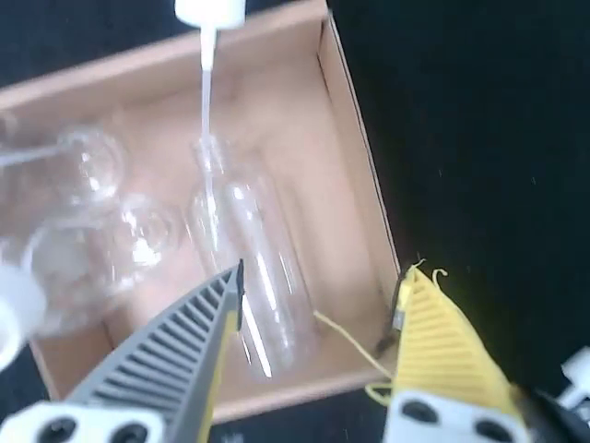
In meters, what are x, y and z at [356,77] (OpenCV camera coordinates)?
(0.036, -0.070, 0.213)

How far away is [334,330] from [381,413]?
0.209ft

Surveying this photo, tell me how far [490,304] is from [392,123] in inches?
4.32

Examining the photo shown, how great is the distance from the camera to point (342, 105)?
0.181 meters

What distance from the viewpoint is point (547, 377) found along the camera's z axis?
0.747ft

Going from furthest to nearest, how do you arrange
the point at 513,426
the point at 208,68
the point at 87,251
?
the point at 87,251 → the point at 208,68 → the point at 513,426

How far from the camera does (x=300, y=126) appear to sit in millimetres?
208

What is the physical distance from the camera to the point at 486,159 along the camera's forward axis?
0.214m

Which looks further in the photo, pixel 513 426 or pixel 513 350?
pixel 513 350

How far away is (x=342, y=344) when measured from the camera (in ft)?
0.678

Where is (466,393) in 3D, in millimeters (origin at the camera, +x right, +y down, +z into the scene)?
(35, 35, 82)

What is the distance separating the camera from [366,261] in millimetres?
216

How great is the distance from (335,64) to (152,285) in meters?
0.147

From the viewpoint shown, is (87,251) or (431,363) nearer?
(431,363)

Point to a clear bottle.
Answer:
(249, 276)

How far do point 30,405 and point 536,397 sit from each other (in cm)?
26.6

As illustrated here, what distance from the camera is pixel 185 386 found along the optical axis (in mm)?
85

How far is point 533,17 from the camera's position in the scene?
202 millimetres
